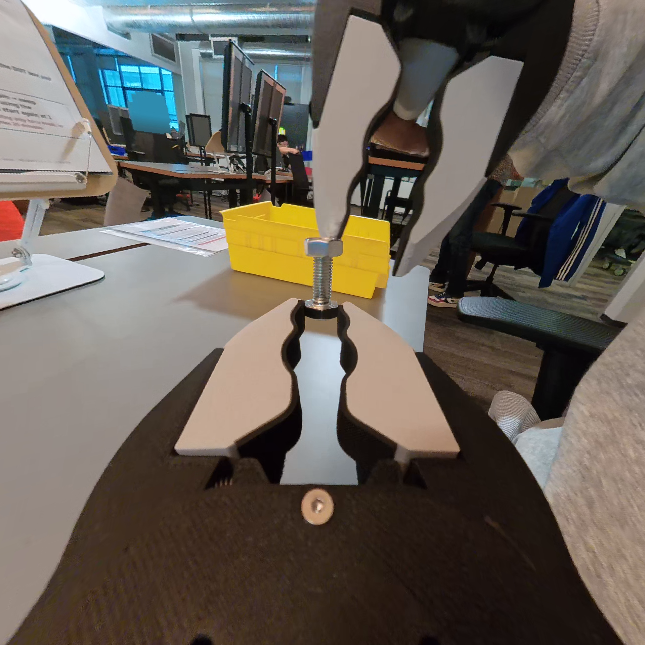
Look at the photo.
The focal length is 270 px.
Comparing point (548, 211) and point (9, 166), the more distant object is point (548, 211).
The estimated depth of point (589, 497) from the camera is 15 cm.
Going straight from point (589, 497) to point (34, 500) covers 32 cm.
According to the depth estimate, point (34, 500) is 16 cm from the camera.
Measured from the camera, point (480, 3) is 10 cm away.
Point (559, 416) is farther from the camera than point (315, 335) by 6 cm.
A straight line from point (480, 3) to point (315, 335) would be 30 cm long.
